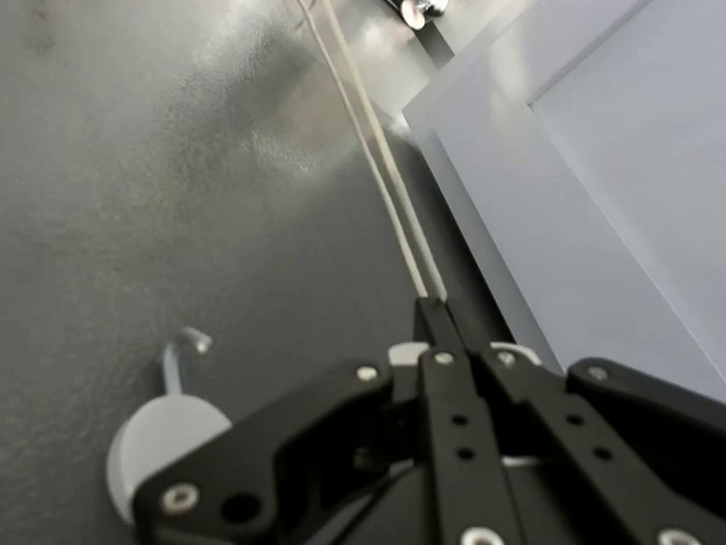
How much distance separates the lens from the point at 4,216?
14.0 centimetres

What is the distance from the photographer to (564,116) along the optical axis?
31.8 cm

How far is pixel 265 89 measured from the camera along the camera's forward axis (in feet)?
1.002

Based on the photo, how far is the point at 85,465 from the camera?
0.392 ft

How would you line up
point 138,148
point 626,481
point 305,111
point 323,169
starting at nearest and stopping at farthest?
point 626,481, point 138,148, point 323,169, point 305,111

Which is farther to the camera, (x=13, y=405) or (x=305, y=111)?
(x=305, y=111)

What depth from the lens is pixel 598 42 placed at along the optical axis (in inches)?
12.25

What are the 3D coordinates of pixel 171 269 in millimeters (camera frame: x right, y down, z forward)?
(-61, -1, 173)

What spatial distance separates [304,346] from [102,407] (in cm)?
8.0

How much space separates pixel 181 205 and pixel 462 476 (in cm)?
14.7

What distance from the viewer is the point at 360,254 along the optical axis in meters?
0.275

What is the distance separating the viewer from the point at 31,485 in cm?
10.9

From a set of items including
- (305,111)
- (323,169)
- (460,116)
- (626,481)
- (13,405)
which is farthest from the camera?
(460,116)

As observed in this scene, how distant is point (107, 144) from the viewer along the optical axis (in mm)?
184

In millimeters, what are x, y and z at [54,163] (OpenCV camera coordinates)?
(-92, -33, 162)

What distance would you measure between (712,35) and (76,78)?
28.0 centimetres

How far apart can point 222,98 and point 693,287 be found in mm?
233

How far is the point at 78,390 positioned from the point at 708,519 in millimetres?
124

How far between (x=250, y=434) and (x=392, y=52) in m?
0.608

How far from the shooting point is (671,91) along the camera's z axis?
0.913 feet

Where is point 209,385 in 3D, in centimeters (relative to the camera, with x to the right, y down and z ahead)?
(-4.4, 3.2, 15.7)

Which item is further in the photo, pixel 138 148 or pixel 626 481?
pixel 138 148

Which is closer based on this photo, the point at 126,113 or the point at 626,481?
the point at 626,481
